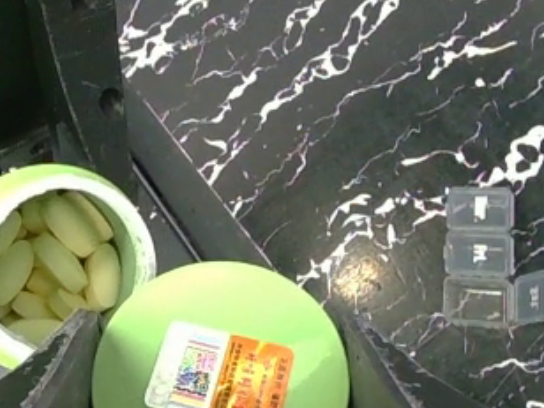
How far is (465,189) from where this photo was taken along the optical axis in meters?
0.448

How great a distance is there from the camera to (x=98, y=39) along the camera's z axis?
18.9cm

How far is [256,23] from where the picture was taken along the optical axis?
54.8 centimetres

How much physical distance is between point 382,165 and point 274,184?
78 mm

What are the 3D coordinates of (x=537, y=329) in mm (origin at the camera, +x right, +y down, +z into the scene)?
(158, 74, 425)

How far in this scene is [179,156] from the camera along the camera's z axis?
0.538 meters

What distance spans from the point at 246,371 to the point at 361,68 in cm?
40.8

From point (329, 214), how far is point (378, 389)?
379 millimetres

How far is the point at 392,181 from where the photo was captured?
478 millimetres

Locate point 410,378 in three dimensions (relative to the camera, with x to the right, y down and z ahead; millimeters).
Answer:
(20, 25, 104)

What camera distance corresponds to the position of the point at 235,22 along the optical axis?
0.555m

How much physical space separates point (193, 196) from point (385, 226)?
0.148m

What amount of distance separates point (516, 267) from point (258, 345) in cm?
34.3

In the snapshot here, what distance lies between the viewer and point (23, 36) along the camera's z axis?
192 millimetres

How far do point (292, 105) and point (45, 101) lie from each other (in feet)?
1.057

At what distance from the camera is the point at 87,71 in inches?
7.54

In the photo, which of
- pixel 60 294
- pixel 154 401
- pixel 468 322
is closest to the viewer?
pixel 154 401

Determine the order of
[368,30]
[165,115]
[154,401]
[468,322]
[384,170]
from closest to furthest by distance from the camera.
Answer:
[154,401] → [468,322] → [384,170] → [368,30] → [165,115]

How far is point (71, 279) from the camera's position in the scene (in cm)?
16.7

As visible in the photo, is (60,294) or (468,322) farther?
(468,322)

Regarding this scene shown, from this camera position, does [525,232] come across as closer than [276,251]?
Yes

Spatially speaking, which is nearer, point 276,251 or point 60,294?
point 60,294

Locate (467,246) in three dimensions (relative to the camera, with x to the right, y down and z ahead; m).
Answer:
(0.123, 0.026, 0.448)
